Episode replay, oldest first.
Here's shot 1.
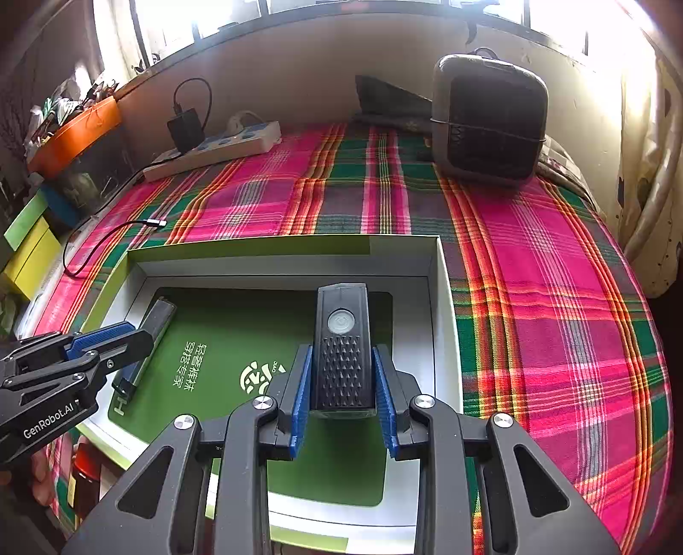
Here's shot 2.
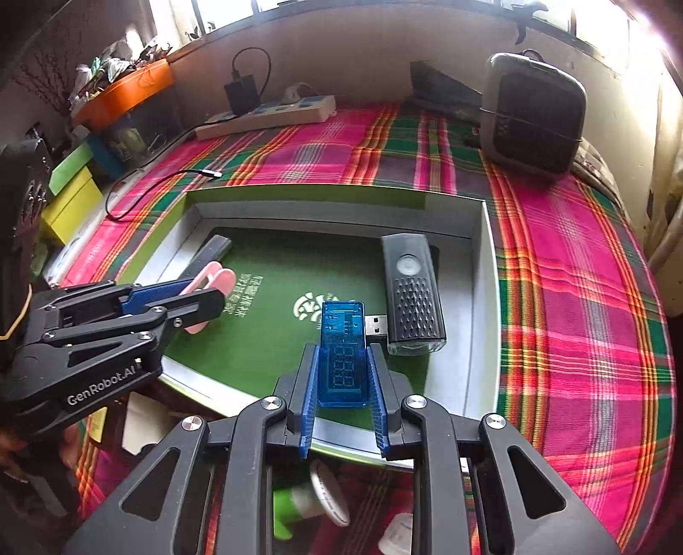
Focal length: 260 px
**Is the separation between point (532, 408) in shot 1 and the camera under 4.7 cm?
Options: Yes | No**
No

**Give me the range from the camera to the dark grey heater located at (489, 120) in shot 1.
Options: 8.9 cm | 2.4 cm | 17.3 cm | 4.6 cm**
17.3 cm

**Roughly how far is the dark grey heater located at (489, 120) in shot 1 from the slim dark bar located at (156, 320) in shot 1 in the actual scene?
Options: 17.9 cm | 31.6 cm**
31.6 cm

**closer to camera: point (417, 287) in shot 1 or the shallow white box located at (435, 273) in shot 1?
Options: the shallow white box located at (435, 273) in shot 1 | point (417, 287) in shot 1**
the shallow white box located at (435, 273) in shot 1

